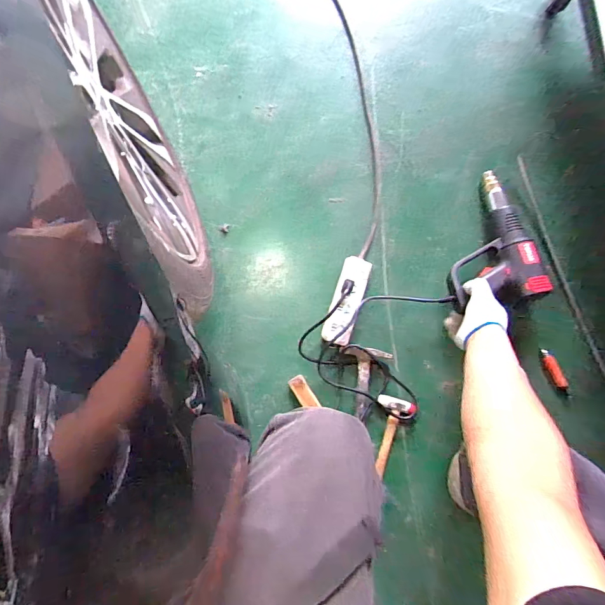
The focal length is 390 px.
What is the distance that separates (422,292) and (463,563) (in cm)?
49.3

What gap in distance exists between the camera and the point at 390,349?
30.14 inches

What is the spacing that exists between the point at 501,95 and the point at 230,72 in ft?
1.916

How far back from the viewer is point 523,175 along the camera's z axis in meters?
0.800

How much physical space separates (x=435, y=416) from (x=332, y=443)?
0.312 meters

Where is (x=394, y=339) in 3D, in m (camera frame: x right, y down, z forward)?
(0.185, 0.073, 0.772)

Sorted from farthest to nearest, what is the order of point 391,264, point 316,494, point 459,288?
point 391,264, point 459,288, point 316,494

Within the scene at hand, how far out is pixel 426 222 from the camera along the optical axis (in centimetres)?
79.5

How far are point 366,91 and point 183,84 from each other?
398mm

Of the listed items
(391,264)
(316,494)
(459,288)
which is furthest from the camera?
(391,264)

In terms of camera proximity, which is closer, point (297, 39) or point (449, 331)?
point (449, 331)

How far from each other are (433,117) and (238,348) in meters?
0.643

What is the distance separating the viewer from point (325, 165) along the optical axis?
2.680ft

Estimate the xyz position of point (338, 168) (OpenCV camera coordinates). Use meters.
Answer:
(0.076, -0.284, 0.816)

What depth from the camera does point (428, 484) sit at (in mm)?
725

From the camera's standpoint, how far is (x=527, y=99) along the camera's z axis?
814 millimetres

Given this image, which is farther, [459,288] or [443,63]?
[443,63]

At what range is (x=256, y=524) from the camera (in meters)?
0.450

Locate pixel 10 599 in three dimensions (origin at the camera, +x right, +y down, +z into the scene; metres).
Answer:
(-0.131, 0.134, 0.174)

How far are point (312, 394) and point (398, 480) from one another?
9.17 inches

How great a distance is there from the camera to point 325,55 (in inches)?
32.82

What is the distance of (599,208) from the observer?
83.2 centimetres

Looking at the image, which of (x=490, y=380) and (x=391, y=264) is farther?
(x=391, y=264)
